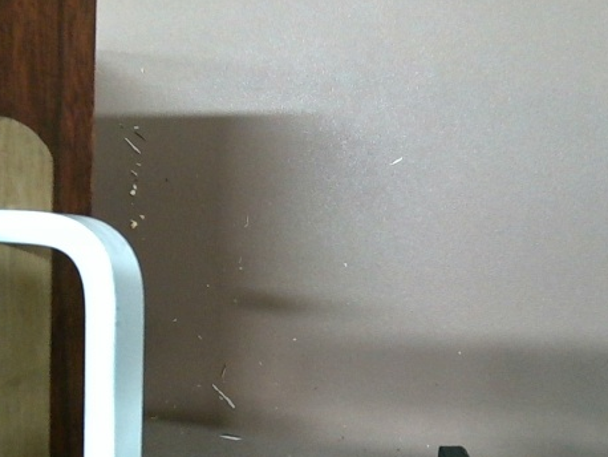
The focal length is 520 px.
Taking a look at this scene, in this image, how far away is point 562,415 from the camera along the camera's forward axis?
23.0cm

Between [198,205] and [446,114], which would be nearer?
[446,114]

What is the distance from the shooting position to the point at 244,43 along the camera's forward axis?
26.9cm

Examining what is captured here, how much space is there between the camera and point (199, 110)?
10.82 inches

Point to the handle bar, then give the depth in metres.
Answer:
(106, 383), 0.111 metres

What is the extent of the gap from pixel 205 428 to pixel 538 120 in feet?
0.750

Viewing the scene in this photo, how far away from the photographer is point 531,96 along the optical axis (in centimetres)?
23.6

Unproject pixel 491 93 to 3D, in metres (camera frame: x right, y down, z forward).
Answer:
(0.087, -0.062, 0.241)

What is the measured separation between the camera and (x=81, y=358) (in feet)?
0.507

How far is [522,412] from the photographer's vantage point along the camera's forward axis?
235mm

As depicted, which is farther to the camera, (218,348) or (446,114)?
(218,348)

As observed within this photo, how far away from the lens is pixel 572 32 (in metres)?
0.233

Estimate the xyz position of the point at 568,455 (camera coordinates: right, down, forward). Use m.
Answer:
(0.125, 0.107, 0.229)

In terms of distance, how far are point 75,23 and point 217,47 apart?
0.125m

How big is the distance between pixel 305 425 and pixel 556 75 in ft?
0.682

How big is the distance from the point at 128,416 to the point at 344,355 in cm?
15.4

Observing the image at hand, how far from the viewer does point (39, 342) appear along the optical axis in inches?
5.27
